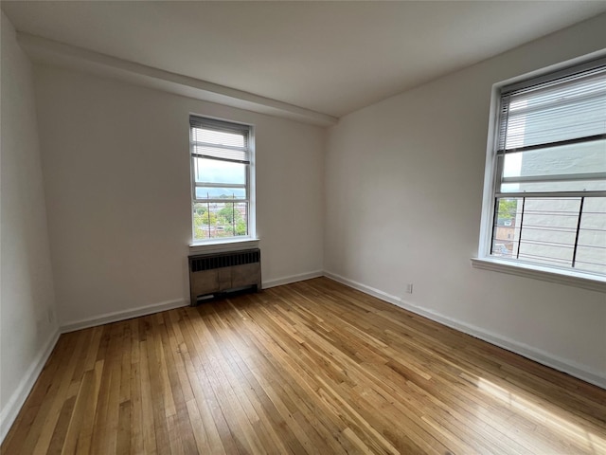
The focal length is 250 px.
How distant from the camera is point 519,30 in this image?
193cm

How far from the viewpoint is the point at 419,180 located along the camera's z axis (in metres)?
2.93

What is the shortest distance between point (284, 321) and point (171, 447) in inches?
60.8

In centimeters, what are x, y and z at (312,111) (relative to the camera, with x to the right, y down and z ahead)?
(15, -174, 371)

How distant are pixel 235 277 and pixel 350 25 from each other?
10.1 feet

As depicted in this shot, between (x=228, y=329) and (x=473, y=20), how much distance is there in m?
3.43

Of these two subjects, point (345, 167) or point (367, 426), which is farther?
point (345, 167)

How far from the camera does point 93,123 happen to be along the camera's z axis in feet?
8.38

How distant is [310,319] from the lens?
2.86 m

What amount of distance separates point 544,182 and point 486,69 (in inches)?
46.1

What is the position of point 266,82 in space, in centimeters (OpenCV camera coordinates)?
(-42, -165, 283)

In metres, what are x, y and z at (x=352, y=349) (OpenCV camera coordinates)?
(0.46, 1.13, 2.30)

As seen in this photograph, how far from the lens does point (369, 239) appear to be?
11.8 feet

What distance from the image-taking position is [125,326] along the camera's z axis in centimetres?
268

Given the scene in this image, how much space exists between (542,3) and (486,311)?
8.08 feet

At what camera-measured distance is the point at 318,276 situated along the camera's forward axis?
14.6 feet

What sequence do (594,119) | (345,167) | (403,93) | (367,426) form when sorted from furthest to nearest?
(345,167) > (403,93) > (594,119) > (367,426)

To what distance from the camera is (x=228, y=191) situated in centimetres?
354

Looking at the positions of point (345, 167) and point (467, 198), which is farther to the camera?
point (345, 167)

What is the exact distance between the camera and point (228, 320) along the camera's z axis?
2.84m

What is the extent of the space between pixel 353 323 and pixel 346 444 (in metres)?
1.42

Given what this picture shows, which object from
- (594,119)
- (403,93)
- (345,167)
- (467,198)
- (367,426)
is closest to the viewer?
(367,426)

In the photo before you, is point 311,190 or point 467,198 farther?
point 311,190
